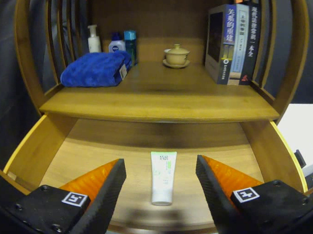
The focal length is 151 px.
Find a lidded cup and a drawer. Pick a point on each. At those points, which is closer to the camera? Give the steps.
Lidded cup: pixel (177, 54), depth ~ 45.5 cm
Drawer: pixel (38, 148), depth ~ 24.4 cm
Depths: 24.4 < 45.5
Closer to the camera: drawer
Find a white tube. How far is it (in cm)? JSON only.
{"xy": [163, 178], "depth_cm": 25.5}
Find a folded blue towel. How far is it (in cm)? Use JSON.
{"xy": [96, 69], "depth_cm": 34.5}
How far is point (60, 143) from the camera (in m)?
0.325
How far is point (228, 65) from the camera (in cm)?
34.9
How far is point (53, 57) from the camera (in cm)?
31.4
